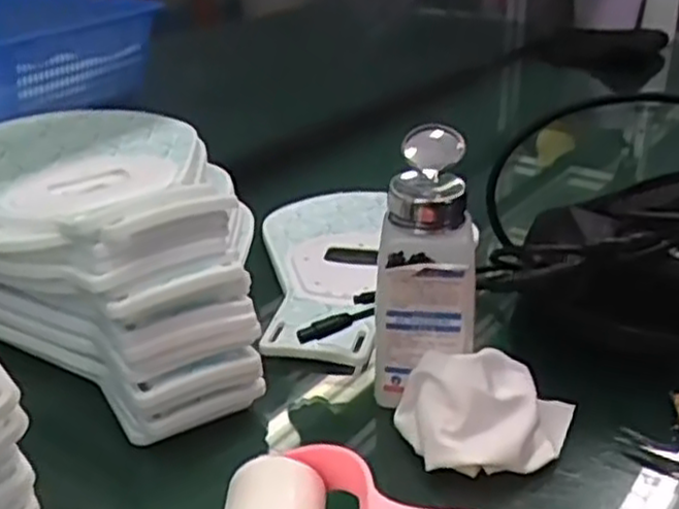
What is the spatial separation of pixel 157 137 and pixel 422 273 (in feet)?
0.784

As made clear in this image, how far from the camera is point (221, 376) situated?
0.405 metres

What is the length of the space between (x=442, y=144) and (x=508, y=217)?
1.083 meters

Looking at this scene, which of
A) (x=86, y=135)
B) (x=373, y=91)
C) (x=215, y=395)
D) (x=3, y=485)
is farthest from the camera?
(x=373, y=91)

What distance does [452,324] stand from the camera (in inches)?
15.68

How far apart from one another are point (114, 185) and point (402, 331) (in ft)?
0.677

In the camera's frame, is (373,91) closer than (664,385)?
No

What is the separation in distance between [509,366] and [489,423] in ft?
0.138

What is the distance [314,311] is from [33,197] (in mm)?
187

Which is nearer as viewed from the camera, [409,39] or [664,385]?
[664,385]

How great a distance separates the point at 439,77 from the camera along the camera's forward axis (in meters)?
1.313

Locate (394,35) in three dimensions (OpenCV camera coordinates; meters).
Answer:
(0.089, -0.352, 1.221)

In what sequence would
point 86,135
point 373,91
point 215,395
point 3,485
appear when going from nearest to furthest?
point 3,485, point 215,395, point 86,135, point 373,91

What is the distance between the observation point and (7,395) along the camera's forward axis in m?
0.278

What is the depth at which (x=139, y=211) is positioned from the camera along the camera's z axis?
0.358 meters

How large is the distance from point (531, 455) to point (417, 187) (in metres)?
0.147

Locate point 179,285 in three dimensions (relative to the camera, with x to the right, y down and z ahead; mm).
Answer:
(-77, 15, 369)

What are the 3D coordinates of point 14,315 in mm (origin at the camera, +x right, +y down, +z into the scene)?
(-196, 37, 465)

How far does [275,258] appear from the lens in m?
0.580

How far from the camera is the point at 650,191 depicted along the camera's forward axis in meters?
0.541

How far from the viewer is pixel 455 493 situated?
14.69 inches

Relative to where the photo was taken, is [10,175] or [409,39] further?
[409,39]

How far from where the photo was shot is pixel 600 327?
1.429 feet
